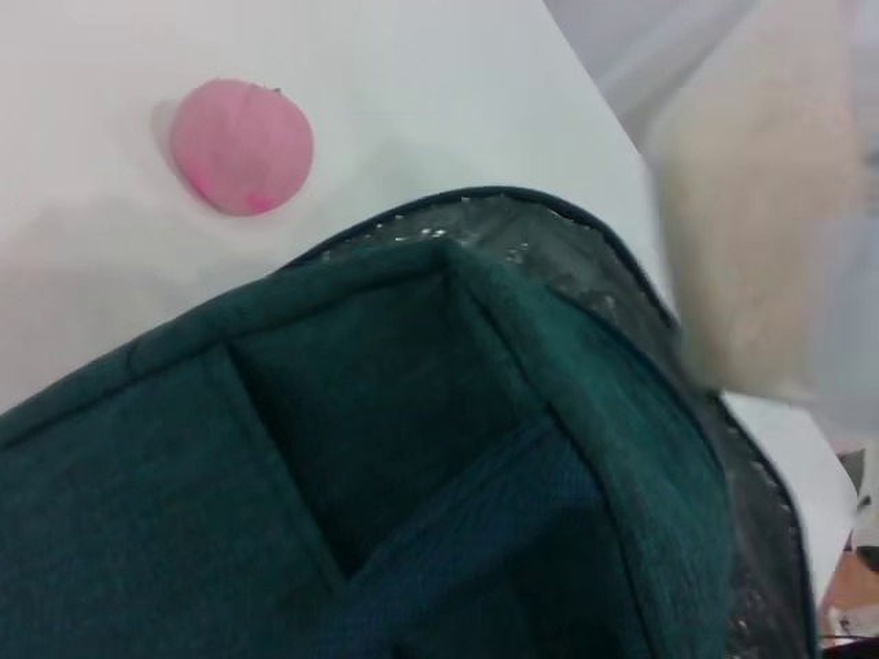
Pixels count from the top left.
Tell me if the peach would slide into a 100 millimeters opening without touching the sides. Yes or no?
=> Yes.
